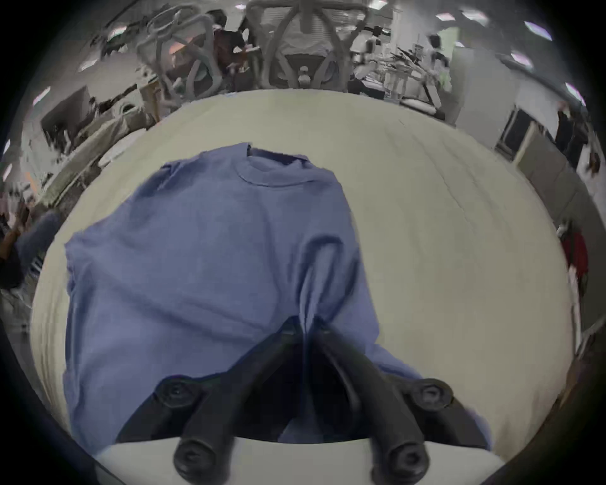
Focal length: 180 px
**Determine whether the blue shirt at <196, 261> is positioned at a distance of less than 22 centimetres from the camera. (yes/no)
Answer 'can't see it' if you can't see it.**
yes

